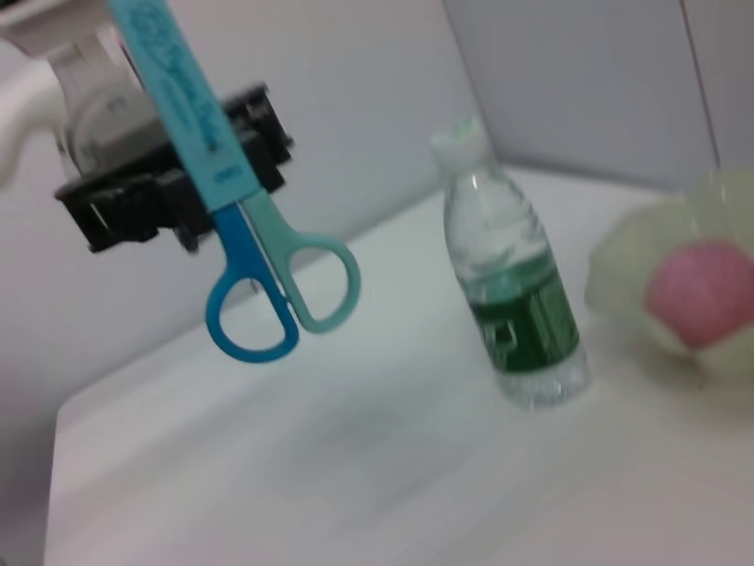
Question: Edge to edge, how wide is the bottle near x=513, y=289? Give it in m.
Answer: Roughly 0.06m.

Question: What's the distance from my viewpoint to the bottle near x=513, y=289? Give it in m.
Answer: Roughly 0.42m.

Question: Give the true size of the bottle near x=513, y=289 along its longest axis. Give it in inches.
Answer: Roughly 7in.

